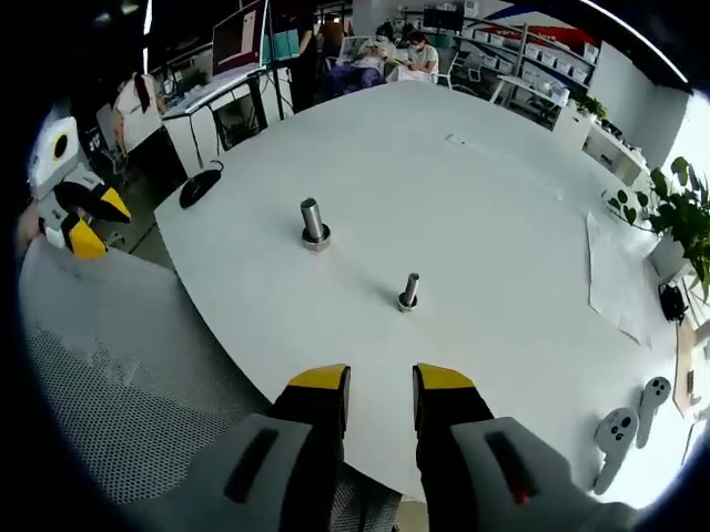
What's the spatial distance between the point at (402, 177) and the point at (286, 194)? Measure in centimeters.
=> 19.7 centimeters
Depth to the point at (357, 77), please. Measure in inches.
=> 84.8 inches
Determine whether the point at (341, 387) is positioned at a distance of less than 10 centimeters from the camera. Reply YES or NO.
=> YES
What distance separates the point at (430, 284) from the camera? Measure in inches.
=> 10.5 inches
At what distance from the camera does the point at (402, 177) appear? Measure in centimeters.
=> 38.1 centimeters
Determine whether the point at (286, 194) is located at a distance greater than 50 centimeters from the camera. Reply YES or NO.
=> NO
